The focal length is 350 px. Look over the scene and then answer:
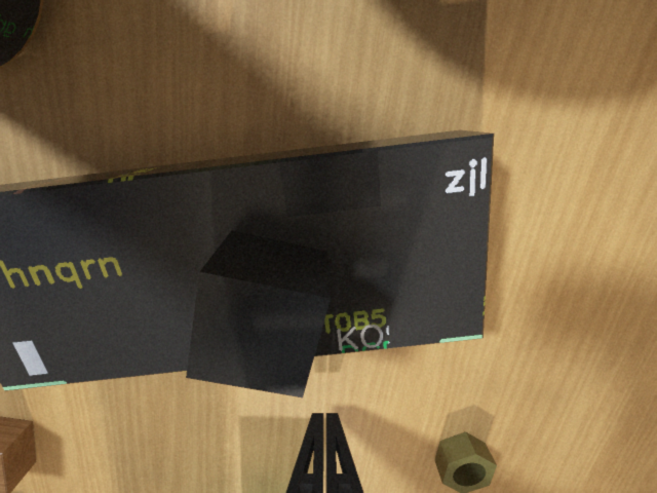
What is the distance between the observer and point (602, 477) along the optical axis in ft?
0.500

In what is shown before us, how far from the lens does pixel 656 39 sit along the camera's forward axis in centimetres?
9.3

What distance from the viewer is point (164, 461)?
14.2 cm

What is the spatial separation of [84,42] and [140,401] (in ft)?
0.390

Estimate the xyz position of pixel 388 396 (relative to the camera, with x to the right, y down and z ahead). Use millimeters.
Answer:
(23, 58, 133)

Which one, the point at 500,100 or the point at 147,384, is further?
the point at 147,384

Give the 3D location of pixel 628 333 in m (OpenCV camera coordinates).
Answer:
(0.109, 0.032, 0.126)

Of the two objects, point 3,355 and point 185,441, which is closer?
point 3,355

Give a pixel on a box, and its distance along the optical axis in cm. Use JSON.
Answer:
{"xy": [155, 233], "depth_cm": 8.5}

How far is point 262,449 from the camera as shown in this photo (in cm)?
14.1

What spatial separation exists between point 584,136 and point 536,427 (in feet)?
0.373

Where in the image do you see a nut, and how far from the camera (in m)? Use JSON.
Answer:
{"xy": [461, 454], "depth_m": 0.133}

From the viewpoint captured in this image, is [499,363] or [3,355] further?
[499,363]

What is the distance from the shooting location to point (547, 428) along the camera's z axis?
0.141 meters

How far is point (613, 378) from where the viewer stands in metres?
0.133

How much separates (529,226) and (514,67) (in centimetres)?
4.7

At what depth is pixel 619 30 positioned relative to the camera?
0.301 ft

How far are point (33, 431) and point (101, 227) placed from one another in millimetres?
109

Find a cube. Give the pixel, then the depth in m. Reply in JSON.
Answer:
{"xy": [259, 314], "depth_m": 0.066}

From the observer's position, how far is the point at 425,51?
3.64 inches
